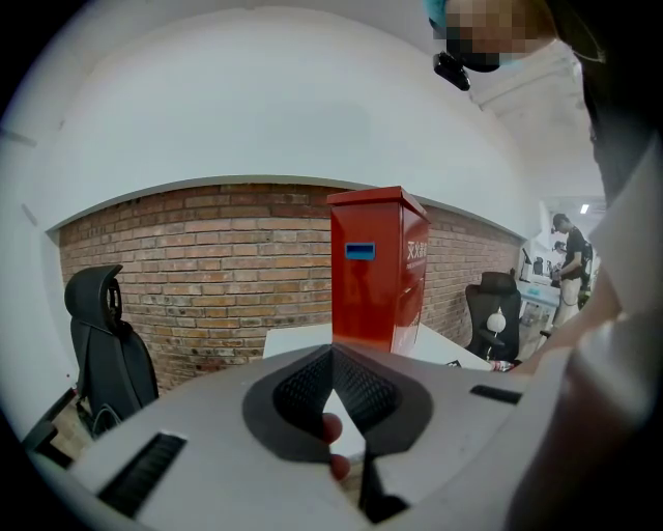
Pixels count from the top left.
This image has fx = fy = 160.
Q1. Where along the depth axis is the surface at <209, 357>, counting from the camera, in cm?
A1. 67.0 cm

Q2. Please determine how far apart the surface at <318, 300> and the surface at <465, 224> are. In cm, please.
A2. 130.7 cm

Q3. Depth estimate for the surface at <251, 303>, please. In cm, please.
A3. 70.0 cm

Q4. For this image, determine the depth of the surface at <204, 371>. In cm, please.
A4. 66.6 cm

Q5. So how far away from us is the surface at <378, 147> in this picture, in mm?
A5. 615 mm

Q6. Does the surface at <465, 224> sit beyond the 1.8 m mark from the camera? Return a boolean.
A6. false

